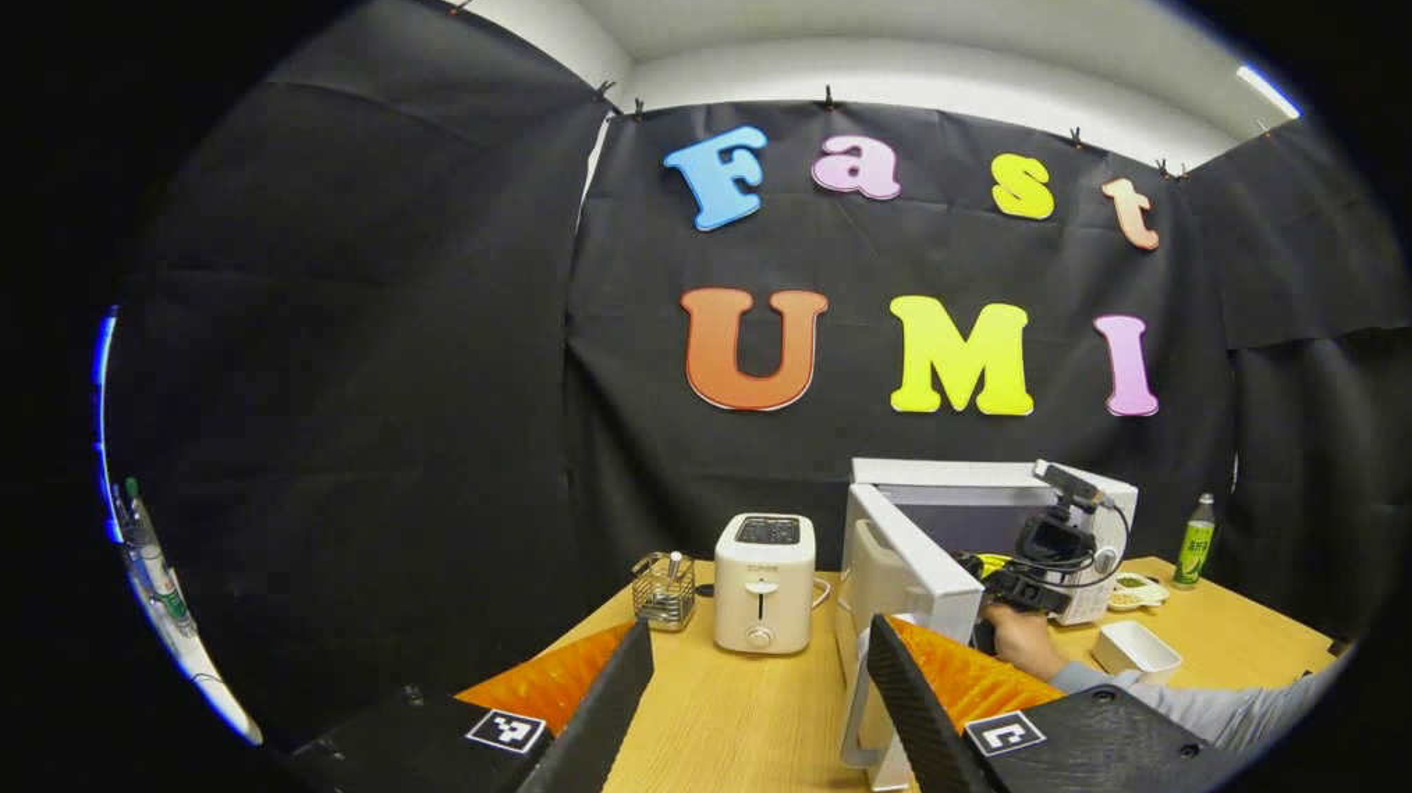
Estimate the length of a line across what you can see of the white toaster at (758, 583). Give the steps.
Physical size ≈ 11.2 cm
Edge pixels: (713, 583), (812, 583)
Apparent size = 812 - 713 = 99 px
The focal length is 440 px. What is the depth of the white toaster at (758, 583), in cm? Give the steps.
Distance = focal length · physical size / apparent size = 440 · 11.2 / 99 = 49.8 cm
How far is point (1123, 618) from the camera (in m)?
0.472
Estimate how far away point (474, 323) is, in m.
0.642
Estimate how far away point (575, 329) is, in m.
0.859
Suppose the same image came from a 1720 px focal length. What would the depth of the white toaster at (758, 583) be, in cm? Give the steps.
Distance = focal length · physical size / apparent size = 1720 · 11.2 / 99 = 194.6 cm
